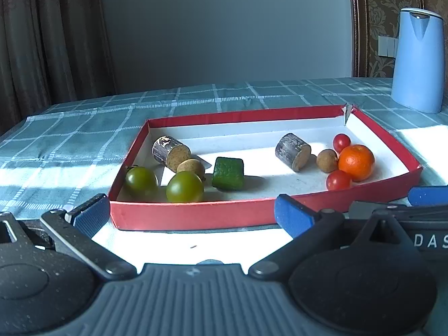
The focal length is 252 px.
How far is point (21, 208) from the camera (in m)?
0.236
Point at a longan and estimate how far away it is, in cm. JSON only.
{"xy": [327, 161], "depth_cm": 24.6}
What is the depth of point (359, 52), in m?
0.851
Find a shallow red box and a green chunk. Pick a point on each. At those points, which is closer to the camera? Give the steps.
Shallow red box: pixel (193, 214), depth: about 19.2 cm
Green chunk: pixel (227, 173), depth: about 23.3 cm
Comparison: 19.2 < 23.3
Answer: shallow red box
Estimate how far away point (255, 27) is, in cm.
104.5
